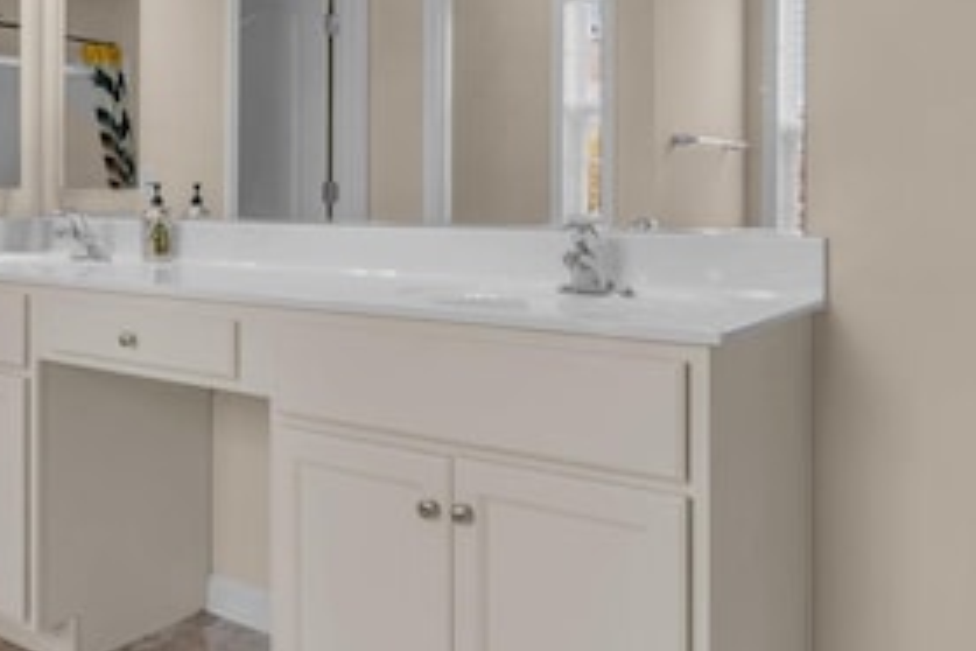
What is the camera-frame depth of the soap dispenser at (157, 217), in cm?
269.5
